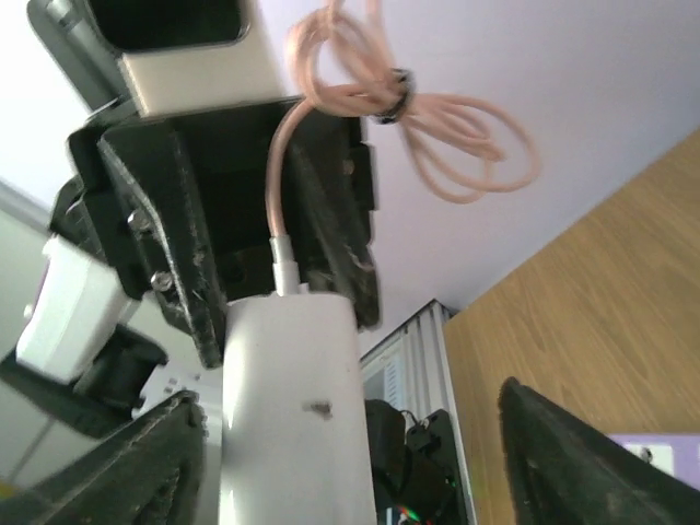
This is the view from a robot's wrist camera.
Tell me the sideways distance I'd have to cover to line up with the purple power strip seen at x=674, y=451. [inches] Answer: right: 8.7in
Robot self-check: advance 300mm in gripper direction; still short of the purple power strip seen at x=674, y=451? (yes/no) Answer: no
